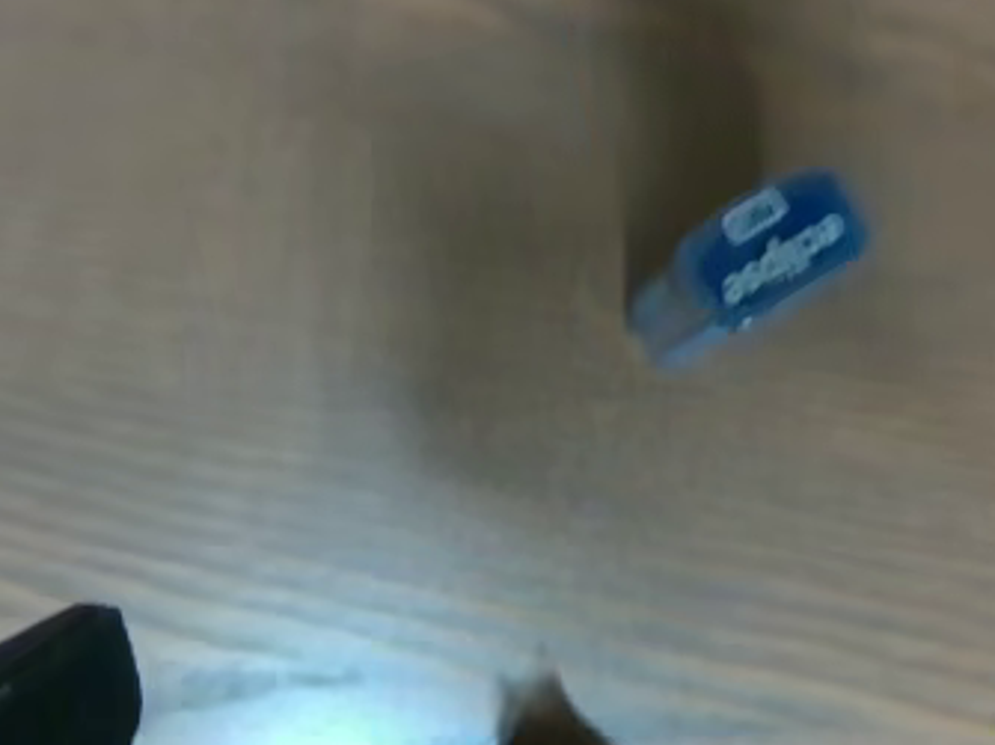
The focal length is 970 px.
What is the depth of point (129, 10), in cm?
27.1
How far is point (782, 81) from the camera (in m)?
0.282
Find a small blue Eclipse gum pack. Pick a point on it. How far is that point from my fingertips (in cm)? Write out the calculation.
Where the fingertips would meet: pixel (559, 662), depth ≈ 9.5 cm
Small blue Eclipse gum pack: pixel (755, 259), depth ≈ 19.2 cm
Forward = object depth − fingertip depth = 19.2 − 9.5 = 9.7 cm
Right of the fingertips ≈ 3.8 cm
Down from the fingertips ≈ -4.6 cm
Distance = √(forward² + right² + down²) = √(9.7² + 3.8² + (-4.6)²) = 11.4 cm
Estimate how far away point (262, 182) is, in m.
0.266
